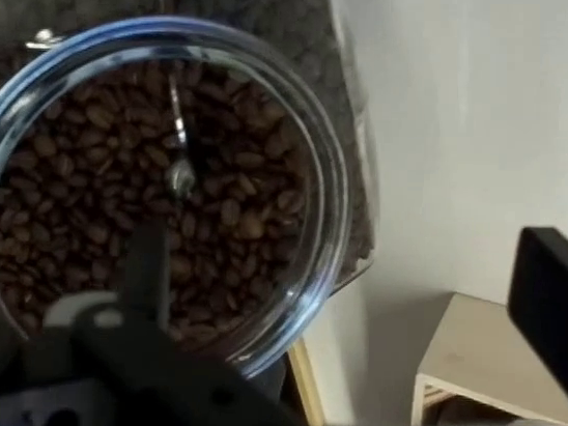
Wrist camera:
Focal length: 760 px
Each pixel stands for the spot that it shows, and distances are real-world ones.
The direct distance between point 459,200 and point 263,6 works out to one hundred fifty-five millimetres.
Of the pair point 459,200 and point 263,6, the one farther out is point 459,200.
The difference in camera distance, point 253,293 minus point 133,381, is one hundred seventy-seven millimetres.
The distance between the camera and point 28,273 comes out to three hundred thirteen millimetres.
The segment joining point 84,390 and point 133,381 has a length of eighteen millimetres.
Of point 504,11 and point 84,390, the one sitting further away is point 504,11.
